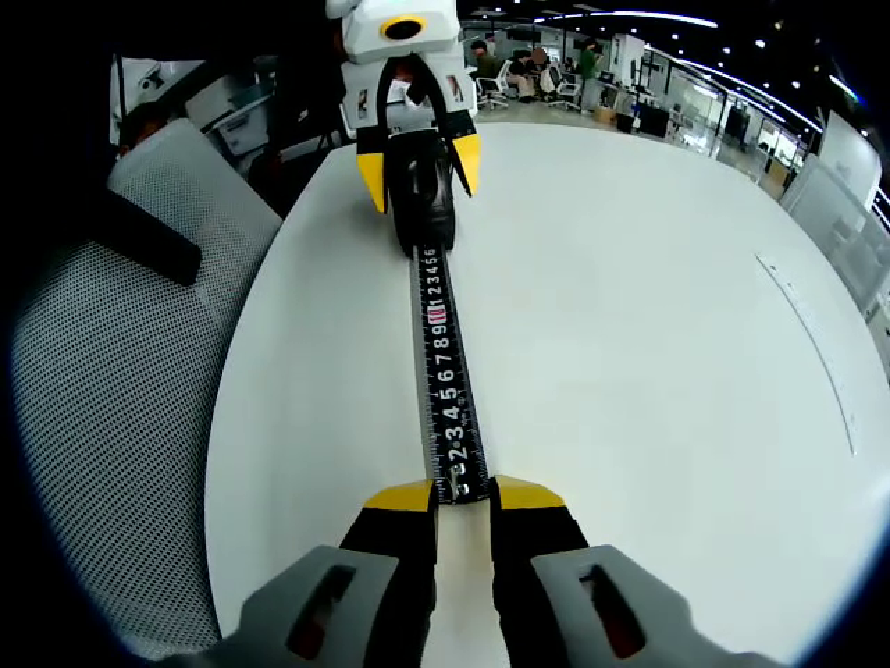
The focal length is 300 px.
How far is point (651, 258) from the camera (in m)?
0.209
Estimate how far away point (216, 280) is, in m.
0.204
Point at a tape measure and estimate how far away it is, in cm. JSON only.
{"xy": [452, 439], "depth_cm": 13.1}
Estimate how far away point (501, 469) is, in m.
0.129
